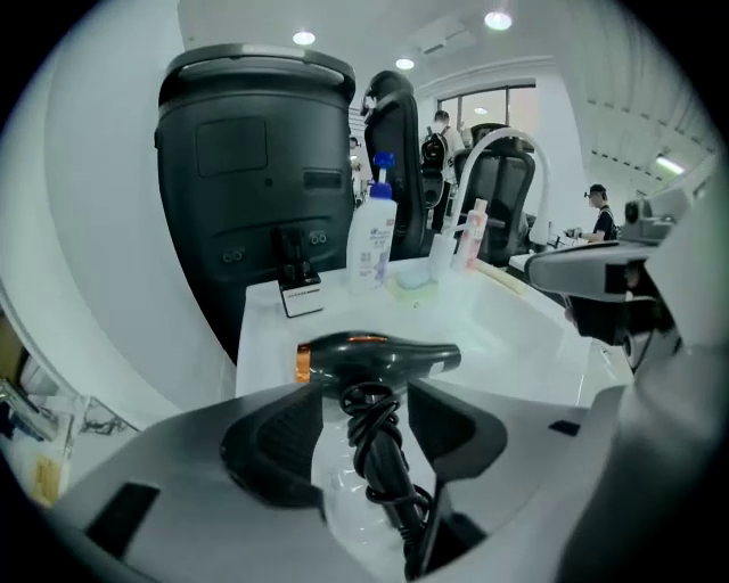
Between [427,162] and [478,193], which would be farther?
[427,162]

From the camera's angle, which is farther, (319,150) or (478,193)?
(478,193)

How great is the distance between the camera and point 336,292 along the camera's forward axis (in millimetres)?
345

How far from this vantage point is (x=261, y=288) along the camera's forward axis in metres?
0.318

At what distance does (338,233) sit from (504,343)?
0.504 metres

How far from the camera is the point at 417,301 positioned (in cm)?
36.8

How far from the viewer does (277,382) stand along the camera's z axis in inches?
7.03

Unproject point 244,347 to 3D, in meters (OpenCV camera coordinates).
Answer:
(-0.166, 0.076, 0.205)

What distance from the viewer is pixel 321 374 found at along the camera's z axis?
162mm

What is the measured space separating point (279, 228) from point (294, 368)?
13.87 inches

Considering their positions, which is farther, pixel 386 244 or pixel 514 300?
pixel 514 300

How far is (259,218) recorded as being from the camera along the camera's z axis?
0.358m

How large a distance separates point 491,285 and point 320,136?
629mm

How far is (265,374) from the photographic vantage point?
0.184 meters

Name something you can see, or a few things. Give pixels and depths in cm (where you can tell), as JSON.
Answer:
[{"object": "black bin", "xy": [256, 172], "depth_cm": 30.6}, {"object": "hair dryer", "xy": [377, 354]}]

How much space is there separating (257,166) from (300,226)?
0.589 feet

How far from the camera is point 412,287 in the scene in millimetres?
379

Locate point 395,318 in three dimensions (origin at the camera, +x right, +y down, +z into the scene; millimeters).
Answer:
(59, 47, 318)
